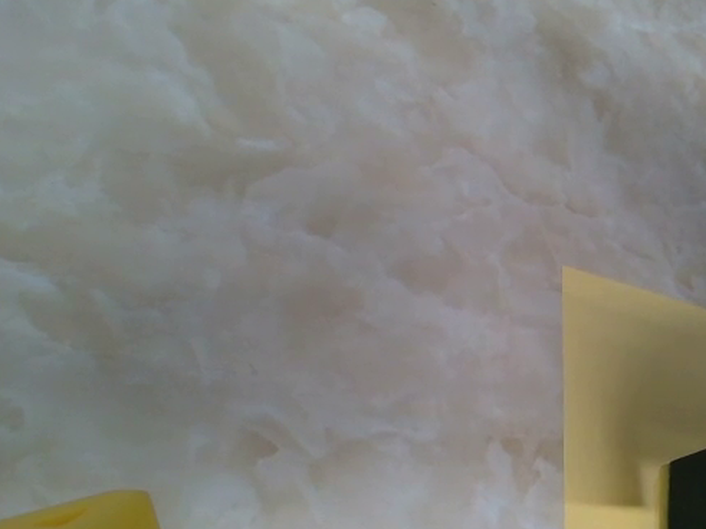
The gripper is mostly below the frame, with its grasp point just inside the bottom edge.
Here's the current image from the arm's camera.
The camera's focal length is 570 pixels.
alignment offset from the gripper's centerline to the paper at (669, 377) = Right by 11.0 centimetres and down by 7.3 centimetres
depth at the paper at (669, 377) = 27.0 centimetres
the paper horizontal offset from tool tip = Right by 11.0 centimetres
